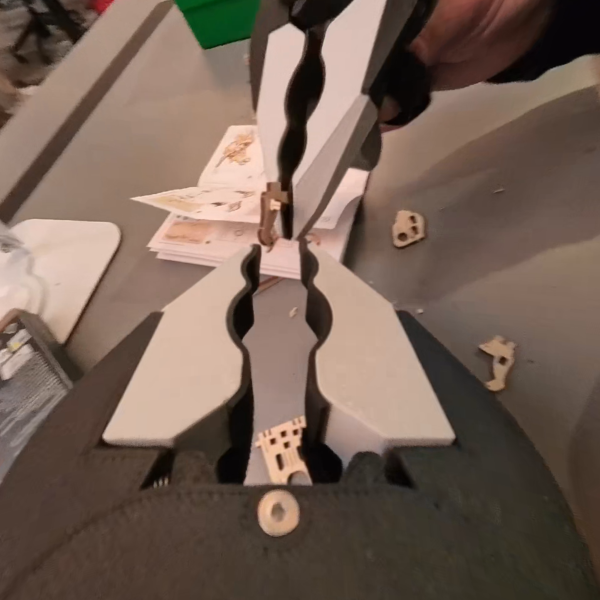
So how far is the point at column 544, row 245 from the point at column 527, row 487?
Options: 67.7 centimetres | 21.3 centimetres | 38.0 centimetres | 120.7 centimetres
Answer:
21.3 centimetres
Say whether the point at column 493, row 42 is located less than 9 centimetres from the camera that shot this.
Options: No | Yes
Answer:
No
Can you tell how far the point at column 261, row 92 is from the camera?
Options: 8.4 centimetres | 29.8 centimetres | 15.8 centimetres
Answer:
15.8 centimetres
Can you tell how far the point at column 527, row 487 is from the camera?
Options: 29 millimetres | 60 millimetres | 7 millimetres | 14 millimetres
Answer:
60 millimetres
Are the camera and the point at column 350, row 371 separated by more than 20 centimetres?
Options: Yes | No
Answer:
No
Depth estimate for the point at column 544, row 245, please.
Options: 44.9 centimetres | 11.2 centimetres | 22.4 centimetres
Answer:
22.4 centimetres
